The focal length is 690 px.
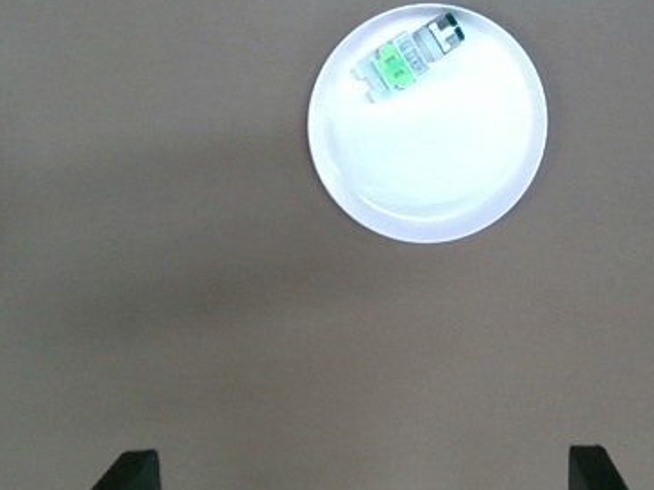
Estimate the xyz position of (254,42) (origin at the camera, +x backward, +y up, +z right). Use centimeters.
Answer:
(-53.0, 15.5, -5.4)

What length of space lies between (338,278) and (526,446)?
0.23m

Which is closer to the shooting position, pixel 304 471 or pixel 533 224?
pixel 533 224

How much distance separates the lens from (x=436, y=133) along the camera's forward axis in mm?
538

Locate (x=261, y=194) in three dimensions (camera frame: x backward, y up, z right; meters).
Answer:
(-0.564, 0.041, -0.051)

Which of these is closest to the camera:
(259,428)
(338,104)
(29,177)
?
(338,104)

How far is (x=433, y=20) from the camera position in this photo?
0.50 meters

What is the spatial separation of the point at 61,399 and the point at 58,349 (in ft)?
0.15

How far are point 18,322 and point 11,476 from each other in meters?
0.15

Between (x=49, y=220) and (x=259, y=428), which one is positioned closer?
(x=49, y=220)

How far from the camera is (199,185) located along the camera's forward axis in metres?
0.56

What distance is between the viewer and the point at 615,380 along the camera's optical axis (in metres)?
0.59

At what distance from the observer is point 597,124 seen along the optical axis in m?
0.53

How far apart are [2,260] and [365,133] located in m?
0.31

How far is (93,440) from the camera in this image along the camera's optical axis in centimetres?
63.9

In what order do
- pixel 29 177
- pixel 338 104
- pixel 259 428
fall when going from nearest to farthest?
pixel 338 104 < pixel 29 177 < pixel 259 428

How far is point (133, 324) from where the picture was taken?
604mm

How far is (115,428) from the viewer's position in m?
0.63

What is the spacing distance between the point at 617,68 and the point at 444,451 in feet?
1.19

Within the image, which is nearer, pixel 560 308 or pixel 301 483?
pixel 560 308

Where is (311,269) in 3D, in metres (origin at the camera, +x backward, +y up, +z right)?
(-0.581, -0.019, -0.011)

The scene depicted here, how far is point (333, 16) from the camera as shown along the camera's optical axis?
52.0 cm

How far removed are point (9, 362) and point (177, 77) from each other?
283 millimetres
